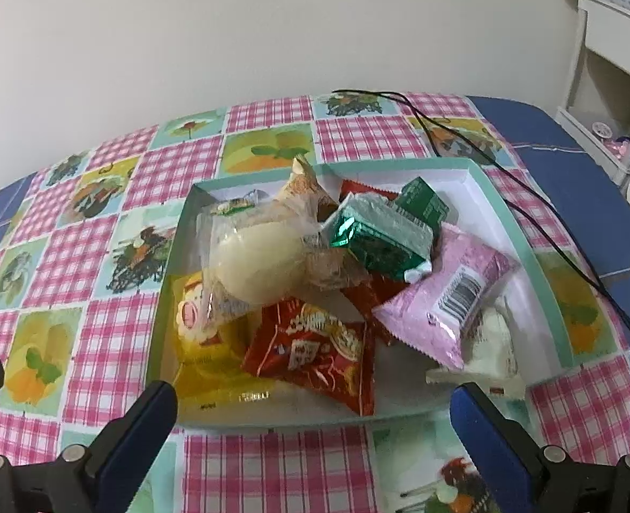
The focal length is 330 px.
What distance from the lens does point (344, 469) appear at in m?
0.166

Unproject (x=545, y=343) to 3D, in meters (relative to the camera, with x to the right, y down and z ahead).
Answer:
(0.171, 0.060, 0.194)

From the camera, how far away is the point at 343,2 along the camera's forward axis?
387mm

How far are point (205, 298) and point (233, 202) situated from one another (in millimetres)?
121

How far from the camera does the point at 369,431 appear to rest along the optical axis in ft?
0.594

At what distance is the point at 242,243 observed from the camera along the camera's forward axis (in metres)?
0.190

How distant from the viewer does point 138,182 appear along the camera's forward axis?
37.0 centimetres

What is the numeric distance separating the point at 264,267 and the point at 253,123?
0.311 metres

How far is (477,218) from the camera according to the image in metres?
0.285

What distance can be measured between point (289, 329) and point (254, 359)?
1.16 inches

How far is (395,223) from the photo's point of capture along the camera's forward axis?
19.3 cm

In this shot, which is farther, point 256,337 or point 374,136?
point 374,136

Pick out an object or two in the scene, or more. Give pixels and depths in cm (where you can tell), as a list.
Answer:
- black cable (546, 236)
- shiny green packet (380, 241): 17.9 cm
- clear bag (259, 262)
- red snack packet (310, 354): 17.6 cm
- barcode (447, 305): 17.2 cm
- yellow snack bag (211, 364): 17.9 cm

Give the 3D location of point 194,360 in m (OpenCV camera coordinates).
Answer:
(-0.071, 0.060, 0.177)

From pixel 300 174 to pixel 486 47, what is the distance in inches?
18.09

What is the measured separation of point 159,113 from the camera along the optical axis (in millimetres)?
467

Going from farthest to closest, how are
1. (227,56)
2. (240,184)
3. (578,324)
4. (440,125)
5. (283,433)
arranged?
1. (227,56)
2. (440,125)
3. (240,184)
4. (578,324)
5. (283,433)

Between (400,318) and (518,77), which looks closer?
(400,318)
